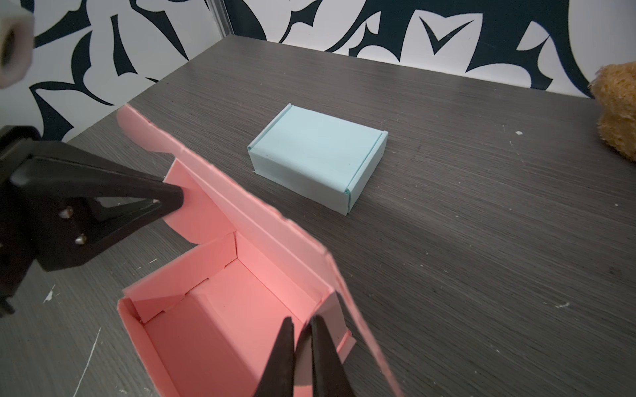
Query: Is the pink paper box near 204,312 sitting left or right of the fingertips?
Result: Left
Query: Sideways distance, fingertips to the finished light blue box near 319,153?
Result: Right 2 centimeters
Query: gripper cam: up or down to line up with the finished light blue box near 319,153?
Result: Up
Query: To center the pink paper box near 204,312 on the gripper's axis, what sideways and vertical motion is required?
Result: Left 10 centimeters and down 11 centimeters
